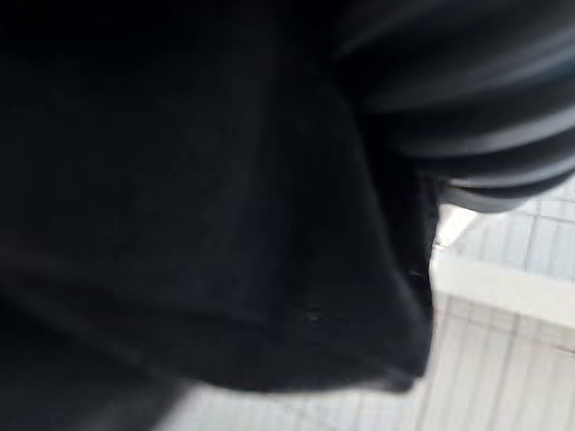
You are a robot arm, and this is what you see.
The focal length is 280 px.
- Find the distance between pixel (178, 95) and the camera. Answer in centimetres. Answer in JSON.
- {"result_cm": 6.3}
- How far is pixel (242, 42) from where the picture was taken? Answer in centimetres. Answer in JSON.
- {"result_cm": 6.5}
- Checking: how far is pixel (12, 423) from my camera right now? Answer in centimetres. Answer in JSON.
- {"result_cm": 6.6}
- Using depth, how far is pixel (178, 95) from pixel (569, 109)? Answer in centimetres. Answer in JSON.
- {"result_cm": 8.3}
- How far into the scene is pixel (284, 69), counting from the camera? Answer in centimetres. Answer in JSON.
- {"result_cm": 6.8}
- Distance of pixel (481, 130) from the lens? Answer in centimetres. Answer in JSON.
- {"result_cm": 6.3}
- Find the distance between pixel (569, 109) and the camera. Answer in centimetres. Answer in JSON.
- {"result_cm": 5.6}
